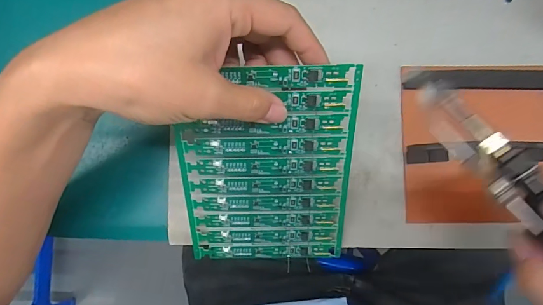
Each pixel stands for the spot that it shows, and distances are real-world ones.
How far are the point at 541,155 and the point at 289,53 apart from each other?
0.231 m

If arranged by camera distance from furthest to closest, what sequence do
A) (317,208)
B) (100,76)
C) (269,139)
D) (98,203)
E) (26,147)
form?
(98,203) → (317,208) → (269,139) → (26,147) → (100,76)

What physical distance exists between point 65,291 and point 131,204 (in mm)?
883

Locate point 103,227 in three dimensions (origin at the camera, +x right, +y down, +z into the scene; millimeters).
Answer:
(-149, 66, 325)

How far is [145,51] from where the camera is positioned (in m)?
0.168

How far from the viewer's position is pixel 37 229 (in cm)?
23.8

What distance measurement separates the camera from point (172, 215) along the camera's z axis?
30.7 cm

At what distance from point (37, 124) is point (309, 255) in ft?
0.716

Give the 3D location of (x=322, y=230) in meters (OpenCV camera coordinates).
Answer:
(0.041, 0.063, 0.295)

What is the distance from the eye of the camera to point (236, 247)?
0.999 ft

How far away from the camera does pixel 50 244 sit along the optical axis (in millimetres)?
909

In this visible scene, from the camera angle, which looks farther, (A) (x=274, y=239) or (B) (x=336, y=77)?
(A) (x=274, y=239)

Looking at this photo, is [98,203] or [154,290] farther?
[154,290]

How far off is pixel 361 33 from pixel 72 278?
3.481 feet

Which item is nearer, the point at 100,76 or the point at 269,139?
the point at 100,76

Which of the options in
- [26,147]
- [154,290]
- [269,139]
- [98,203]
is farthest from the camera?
[154,290]

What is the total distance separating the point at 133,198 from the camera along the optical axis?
0.342m

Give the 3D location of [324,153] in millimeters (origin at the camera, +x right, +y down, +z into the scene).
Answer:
(37, 1, 257)

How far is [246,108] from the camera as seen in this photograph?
206 mm

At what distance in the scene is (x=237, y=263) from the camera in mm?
492

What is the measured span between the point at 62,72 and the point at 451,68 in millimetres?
287

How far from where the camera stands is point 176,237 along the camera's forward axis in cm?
30.8

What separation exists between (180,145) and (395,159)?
0.580 feet
